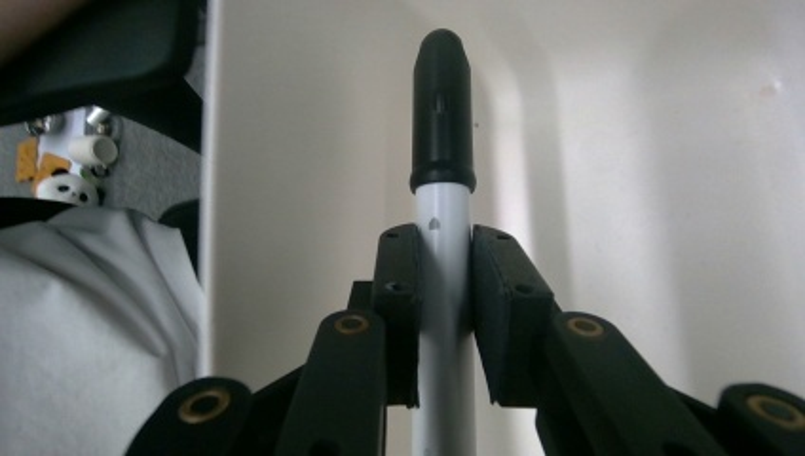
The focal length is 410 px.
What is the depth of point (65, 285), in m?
0.297
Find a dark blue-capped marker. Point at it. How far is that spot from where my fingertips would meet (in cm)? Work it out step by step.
Where the fingertips would meet: at (435, 252), depth ≈ 11.2 cm
Dark blue-capped marker: at (443, 95), depth ≈ 9.9 cm
Forward = object depth - fingertip depth = 9.9 - 11.2 = -1.3 cm
Right of the fingertips ≈ 0.1 cm
Down from the fingertips ≈ -3.8 cm
Distance = √(forward² + right² + down²) = √((-1.3)² + 0.1² + (-3.8)²) = 4.0 cm
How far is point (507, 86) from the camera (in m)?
0.201
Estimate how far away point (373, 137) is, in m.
0.141
